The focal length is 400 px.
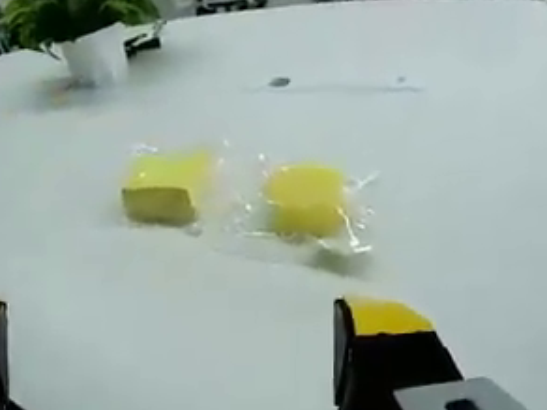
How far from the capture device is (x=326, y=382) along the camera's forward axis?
0.26 m

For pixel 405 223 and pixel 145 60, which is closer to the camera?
pixel 405 223

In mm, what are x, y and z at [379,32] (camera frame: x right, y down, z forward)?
(251, -361, 798)

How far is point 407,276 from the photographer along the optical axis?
12.71 inches

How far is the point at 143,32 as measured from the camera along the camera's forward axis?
3.457 feet

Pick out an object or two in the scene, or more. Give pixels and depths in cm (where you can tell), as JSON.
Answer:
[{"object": "table", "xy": [542, 176]}, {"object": "square block", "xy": [167, 186], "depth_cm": 40.2}]

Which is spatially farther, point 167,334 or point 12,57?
point 12,57

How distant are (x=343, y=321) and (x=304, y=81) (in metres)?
0.60

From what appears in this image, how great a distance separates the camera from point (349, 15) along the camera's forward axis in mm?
942

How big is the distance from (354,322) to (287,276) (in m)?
0.24

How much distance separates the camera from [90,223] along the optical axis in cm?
43.2

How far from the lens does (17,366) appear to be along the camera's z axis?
27.6cm

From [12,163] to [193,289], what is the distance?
0.47 m

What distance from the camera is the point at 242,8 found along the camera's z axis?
3.15 meters

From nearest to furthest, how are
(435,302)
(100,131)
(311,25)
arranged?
(435,302) < (100,131) < (311,25)

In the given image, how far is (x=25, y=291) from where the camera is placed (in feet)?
1.15

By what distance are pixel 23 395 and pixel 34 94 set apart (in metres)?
0.90

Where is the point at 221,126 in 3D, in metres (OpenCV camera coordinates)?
(-0.075, -0.116, 0.573)
